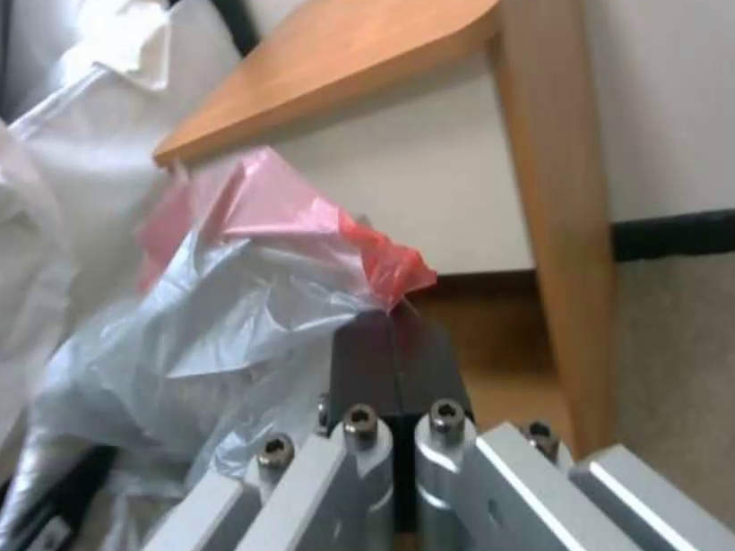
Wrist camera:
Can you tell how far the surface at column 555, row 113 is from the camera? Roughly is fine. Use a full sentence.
In camera coordinates, the surface at column 555, row 113 has a depth of 39 cm.
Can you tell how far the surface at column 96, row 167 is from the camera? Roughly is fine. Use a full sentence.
In camera coordinates, the surface at column 96, row 167 has a depth of 50 cm.
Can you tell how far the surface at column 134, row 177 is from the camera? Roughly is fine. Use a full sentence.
In camera coordinates, the surface at column 134, row 177 has a depth of 53 cm.
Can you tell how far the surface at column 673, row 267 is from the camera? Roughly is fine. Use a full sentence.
In camera coordinates, the surface at column 673, row 267 has a depth of 67 cm.
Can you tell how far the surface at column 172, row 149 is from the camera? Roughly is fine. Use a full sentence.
In camera coordinates, the surface at column 172, row 149 has a depth of 45 cm.
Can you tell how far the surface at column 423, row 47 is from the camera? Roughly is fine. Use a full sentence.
In camera coordinates, the surface at column 423, row 47 has a depth of 28 cm.
